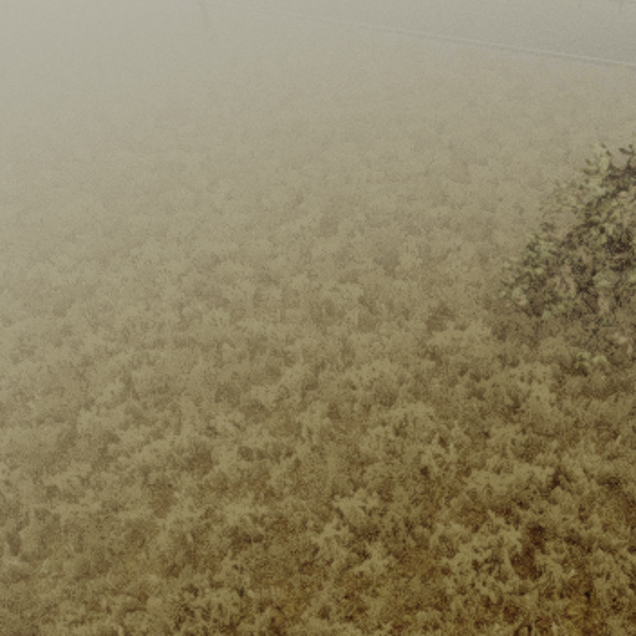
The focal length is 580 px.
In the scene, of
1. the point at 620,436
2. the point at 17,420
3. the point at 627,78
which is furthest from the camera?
the point at 627,78

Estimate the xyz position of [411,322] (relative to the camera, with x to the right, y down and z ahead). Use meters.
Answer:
(1.65, 0.07, 9.91)

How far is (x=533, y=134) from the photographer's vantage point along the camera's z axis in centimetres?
1548

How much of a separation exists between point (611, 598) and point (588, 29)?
950 inches

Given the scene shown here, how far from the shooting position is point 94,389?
9.84 m

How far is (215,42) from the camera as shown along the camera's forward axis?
87.8ft

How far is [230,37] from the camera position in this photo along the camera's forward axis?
27685mm

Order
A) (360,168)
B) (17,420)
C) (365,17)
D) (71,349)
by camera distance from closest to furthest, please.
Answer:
1. (17,420)
2. (71,349)
3. (360,168)
4. (365,17)

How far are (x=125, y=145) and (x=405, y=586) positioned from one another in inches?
602

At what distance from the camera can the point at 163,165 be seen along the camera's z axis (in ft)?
55.7

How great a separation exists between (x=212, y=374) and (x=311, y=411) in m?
1.89

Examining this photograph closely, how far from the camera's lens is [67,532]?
8206mm

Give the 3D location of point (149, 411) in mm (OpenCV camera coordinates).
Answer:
(-2634, 1467, 9710)

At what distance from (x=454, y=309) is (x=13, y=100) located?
68.3ft

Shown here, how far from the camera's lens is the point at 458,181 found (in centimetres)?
1422

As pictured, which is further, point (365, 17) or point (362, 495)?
point (365, 17)

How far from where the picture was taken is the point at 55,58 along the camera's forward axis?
26802 millimetres

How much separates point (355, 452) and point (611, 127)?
41.3ft

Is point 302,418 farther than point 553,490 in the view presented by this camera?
Yes

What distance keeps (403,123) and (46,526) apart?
45.6 ft

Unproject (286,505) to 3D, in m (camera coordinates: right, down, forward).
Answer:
(-0.37, 2.43, 7.78)

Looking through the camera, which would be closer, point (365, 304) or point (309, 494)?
point (309, 494)

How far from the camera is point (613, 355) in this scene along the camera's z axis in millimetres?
9223
